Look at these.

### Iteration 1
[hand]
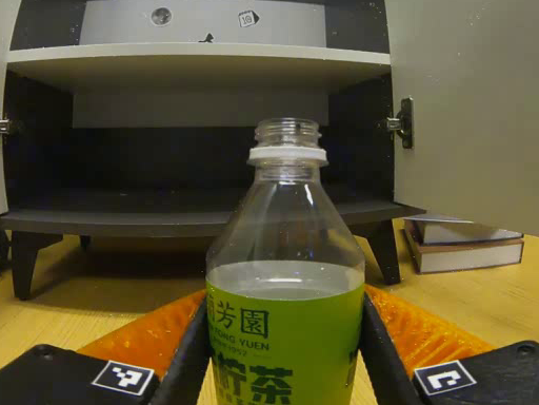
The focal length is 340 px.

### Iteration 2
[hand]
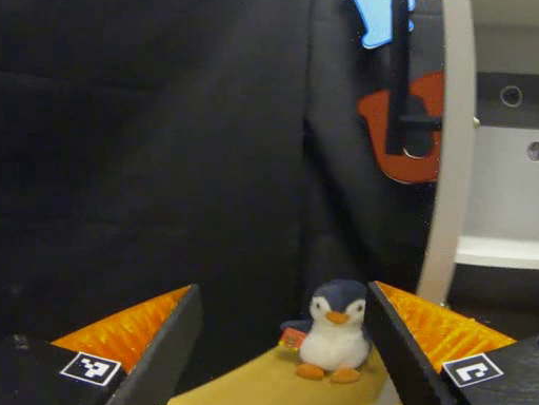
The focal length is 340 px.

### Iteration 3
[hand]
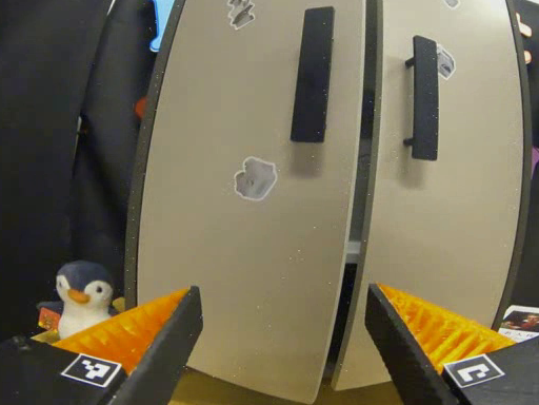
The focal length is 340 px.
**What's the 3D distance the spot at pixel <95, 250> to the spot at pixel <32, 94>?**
Approximately 0.596 meters

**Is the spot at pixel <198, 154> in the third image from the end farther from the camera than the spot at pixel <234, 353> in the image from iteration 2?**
No

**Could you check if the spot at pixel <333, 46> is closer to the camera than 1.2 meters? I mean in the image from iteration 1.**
Yes

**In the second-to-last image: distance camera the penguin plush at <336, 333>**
Approximately 0.522 meters

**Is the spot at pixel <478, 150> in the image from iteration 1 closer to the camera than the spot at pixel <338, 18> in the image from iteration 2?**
Yes

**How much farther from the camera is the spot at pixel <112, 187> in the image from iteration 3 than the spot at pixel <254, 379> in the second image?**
0.478 meters

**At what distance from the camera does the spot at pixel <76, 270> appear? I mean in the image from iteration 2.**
Approximately 0.600 meters

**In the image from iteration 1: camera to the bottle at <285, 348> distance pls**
Approximately 0.103 meters

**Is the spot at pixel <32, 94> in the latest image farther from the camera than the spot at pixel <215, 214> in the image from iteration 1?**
Yes

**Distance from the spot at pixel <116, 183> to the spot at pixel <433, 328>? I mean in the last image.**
Approximately 1.042 meters

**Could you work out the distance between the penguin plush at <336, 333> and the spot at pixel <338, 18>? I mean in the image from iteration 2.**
Approximately 1.019 meters

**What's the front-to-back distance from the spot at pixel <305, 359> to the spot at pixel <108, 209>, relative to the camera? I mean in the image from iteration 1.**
Approximately 0.269 meters

